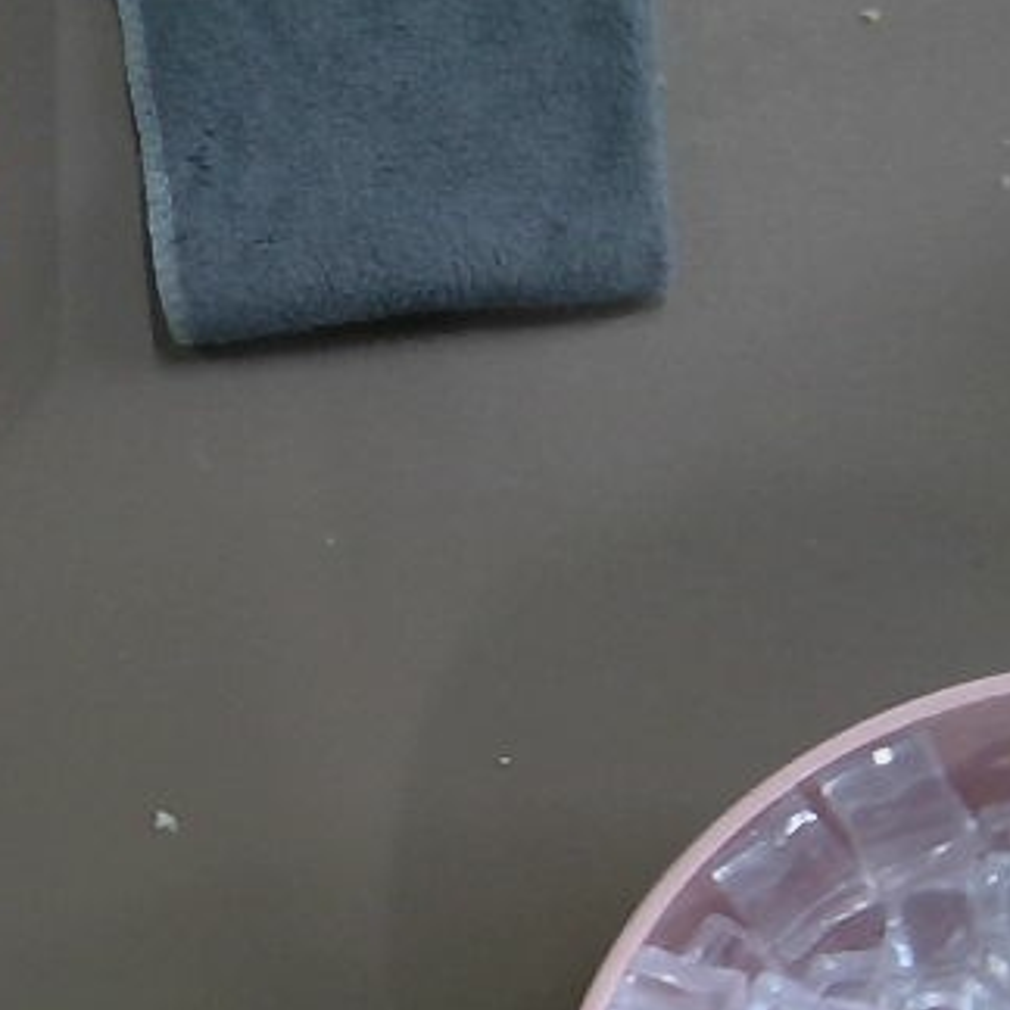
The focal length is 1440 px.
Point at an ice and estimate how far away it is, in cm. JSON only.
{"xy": [896, 805], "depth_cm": 27.7}
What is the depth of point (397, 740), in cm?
35.2
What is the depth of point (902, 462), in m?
0.345
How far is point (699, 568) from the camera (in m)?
0.347
